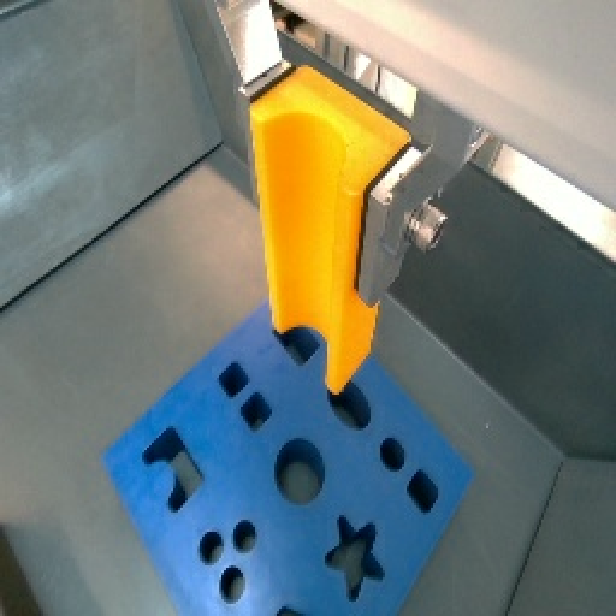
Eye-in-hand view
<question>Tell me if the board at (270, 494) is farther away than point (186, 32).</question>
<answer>Nope</answer>
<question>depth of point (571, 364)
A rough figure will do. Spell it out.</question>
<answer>Thirty-four centimetres</answer>
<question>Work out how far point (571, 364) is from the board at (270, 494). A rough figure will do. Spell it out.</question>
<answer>Twenty-eight centimetres</answer>
